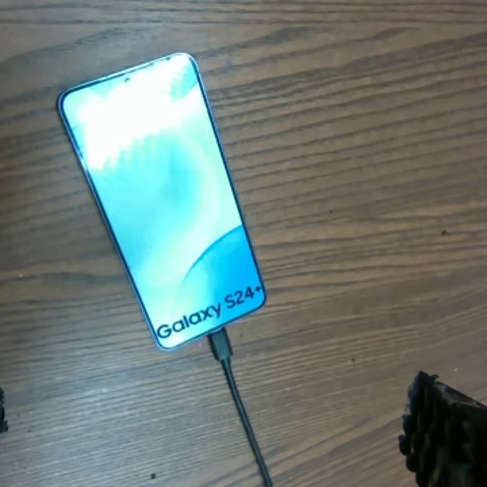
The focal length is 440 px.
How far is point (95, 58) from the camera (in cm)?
22.5
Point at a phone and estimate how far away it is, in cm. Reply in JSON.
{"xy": [138, 119], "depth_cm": 23.0}
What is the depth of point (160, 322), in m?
0.262
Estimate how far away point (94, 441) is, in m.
0.276
